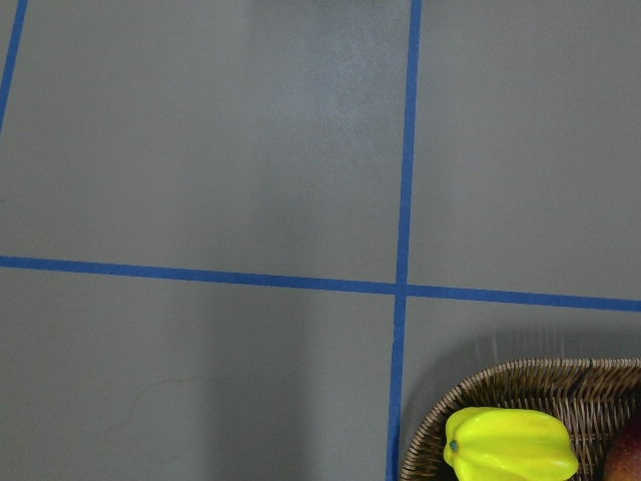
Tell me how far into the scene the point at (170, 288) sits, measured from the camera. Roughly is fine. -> About 421 millimetres from the camera.
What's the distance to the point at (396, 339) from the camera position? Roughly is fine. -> Depth: 408 millimetres.
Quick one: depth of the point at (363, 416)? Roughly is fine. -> About 399 millimetres from the camera.
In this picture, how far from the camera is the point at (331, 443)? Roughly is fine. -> Looks like 396 millimetres.
